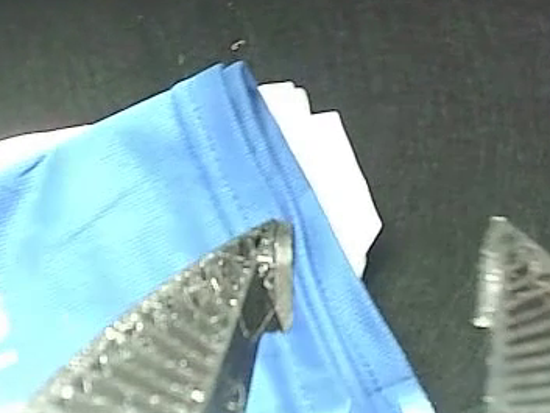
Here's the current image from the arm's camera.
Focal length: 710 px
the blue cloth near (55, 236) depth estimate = 210 mm
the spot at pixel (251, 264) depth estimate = 123 mm
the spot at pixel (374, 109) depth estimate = 258 mm
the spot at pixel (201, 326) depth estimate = 107 mm
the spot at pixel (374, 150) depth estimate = 255 mm
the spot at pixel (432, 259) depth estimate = 252 mm
